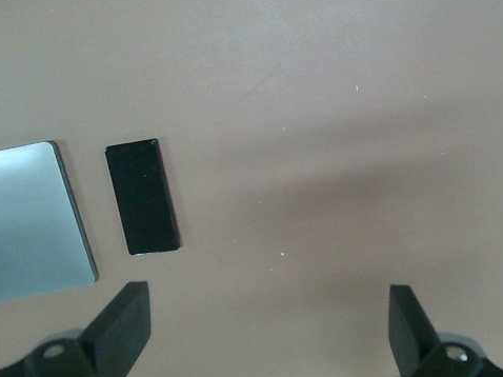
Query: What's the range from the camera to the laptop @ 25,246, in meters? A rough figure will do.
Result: Approximately 0.57 meters
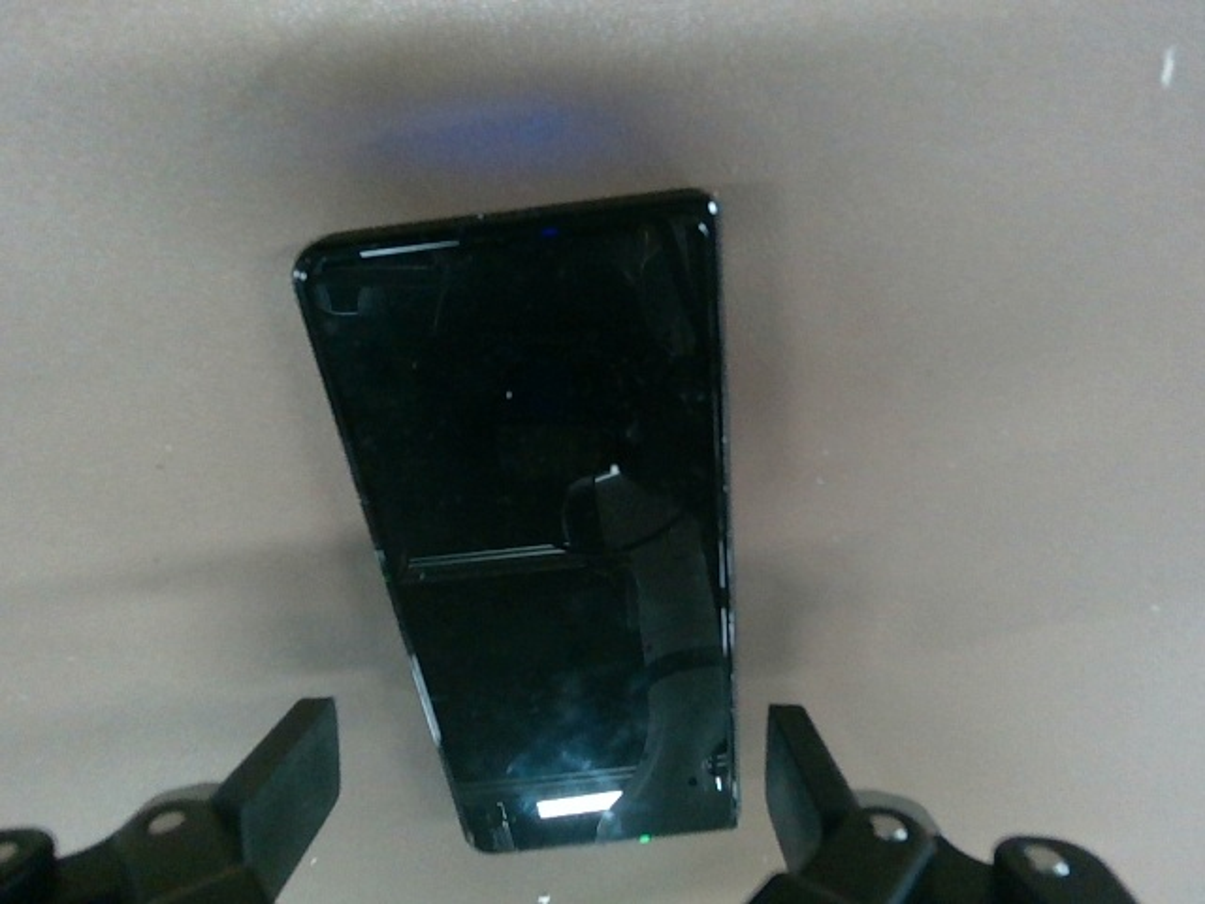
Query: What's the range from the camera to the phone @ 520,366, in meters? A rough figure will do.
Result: Approximately 0.13 meters
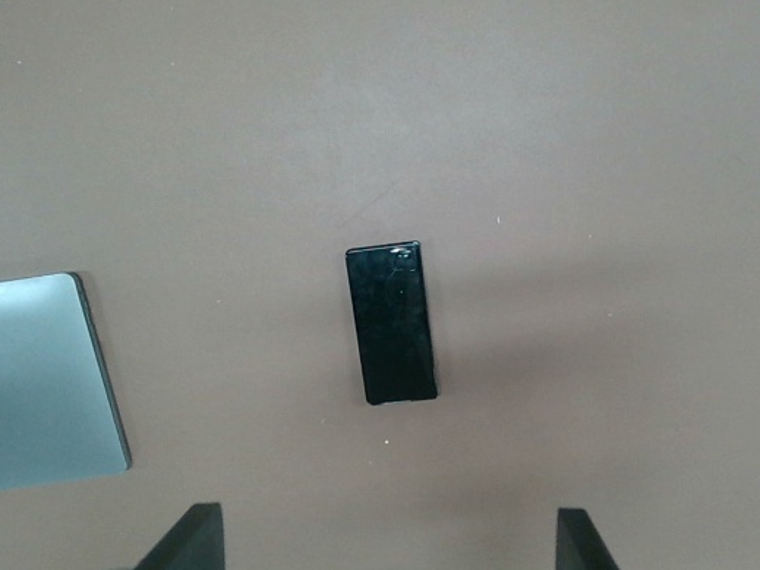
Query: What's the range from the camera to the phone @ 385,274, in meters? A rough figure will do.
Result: Approximately 0.55 meters
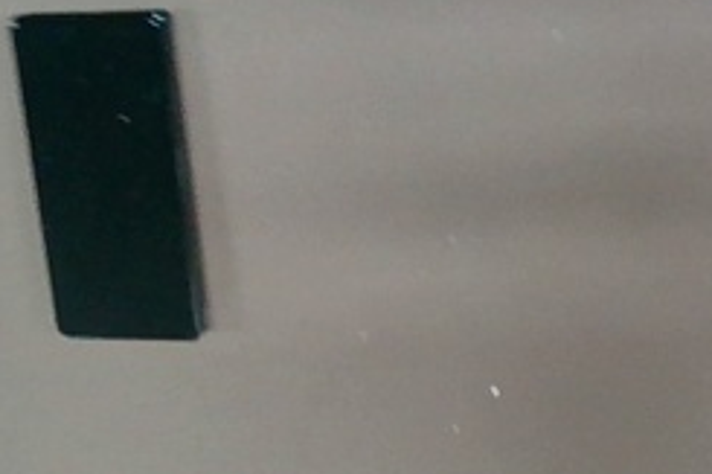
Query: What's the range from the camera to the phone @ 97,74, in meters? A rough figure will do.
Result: Approximately 0.50 meters
